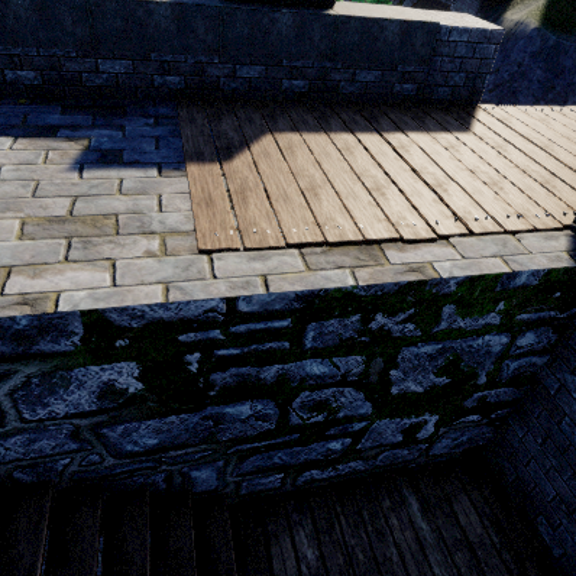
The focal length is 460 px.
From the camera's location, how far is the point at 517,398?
4.81m

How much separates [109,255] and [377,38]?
14.1ft

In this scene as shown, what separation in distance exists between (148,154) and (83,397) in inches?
89.4

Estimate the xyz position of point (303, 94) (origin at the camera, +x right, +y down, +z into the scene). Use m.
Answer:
(0.20, -2.46, 5.69)

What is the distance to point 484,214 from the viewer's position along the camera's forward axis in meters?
3.99

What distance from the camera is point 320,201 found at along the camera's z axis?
388 centimetres

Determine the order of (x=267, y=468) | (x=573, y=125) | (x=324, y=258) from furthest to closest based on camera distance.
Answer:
1. (x=573, y=125)
2. (x=267, y=468)
3. (x=324, y=258)

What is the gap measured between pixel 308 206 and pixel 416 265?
102 cm

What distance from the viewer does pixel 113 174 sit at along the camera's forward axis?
3.93 metres

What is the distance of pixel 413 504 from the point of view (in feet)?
16.4

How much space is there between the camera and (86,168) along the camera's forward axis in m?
3.97

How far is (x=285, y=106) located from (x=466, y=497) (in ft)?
16.1

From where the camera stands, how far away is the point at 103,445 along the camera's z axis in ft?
11.9

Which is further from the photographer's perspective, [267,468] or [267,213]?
[267,468]

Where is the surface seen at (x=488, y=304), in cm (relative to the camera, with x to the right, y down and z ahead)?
(158, 12, 362)

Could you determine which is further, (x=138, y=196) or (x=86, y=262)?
(x=138, y=196)

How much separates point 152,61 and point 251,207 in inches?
103

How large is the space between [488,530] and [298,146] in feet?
14.4

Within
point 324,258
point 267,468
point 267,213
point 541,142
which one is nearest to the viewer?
point 324,258

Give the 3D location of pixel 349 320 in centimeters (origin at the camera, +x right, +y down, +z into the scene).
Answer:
(45, 22, 335)

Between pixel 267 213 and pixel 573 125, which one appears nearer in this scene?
pixel 267 213

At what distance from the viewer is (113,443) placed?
12.0 ft

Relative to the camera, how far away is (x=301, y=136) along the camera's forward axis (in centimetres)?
489
